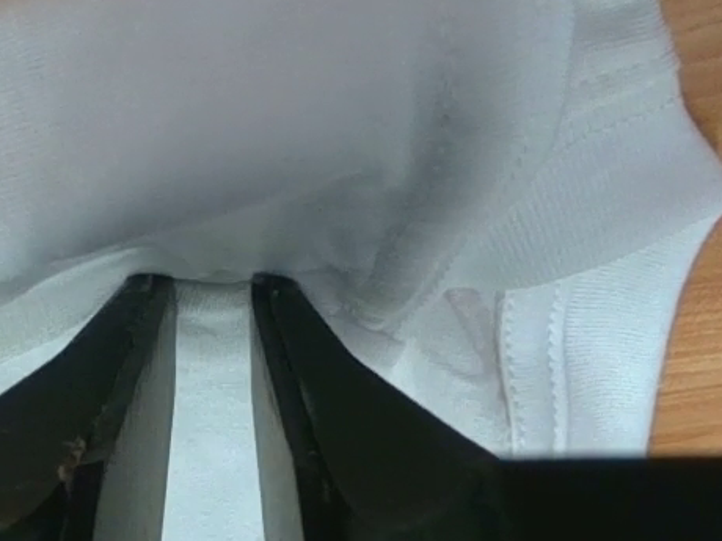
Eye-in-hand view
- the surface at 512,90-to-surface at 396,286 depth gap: 22 mm.
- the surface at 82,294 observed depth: 145 mm.
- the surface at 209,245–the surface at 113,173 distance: 20 mm.
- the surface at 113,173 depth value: 130 mm.
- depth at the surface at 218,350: 157 mm.
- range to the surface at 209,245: 144 mm.
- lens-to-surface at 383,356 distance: 157 mm.
